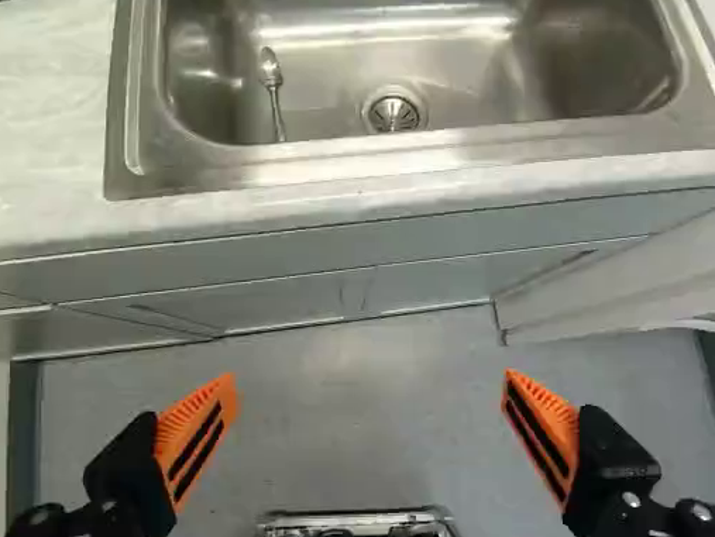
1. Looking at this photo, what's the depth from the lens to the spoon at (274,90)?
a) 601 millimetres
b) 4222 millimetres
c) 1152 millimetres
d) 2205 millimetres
a
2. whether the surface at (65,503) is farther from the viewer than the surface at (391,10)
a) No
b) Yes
b
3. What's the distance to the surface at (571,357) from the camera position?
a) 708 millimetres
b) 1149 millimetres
b
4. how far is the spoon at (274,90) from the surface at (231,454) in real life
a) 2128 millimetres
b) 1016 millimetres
b
